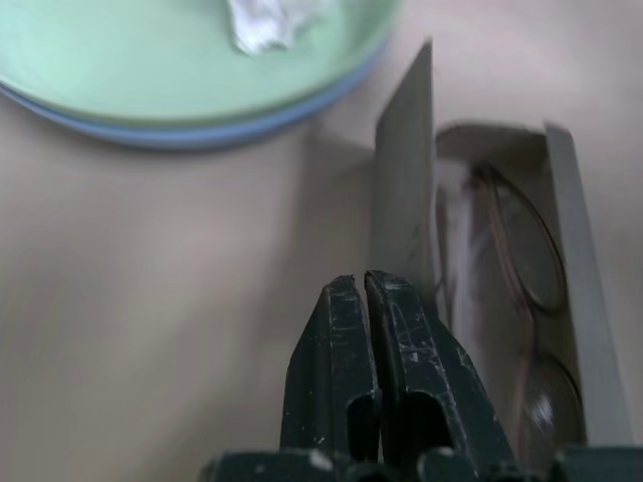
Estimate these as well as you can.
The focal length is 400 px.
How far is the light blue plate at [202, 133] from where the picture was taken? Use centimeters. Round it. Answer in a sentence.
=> The camera sees the light blue plate at [202, 133] at a depth of 13 centimeters.
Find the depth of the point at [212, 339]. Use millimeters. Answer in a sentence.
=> From the viewpoint of this photo, the point at [212, 339] is 126 millimeters away.
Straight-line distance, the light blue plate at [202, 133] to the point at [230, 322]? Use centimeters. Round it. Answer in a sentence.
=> Measured point to point, the light blue plate at [202, 133] and the point at [230, 322] are 6 centimeters apart.
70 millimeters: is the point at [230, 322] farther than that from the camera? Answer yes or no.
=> yes
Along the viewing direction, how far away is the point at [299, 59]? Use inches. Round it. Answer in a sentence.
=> From the viewpoint of this photo, the point at [299, 59] is 6 inches away.
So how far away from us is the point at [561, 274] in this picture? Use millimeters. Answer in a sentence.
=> Measured from the camera, the point at [561, 274] is 118 millimeters away.
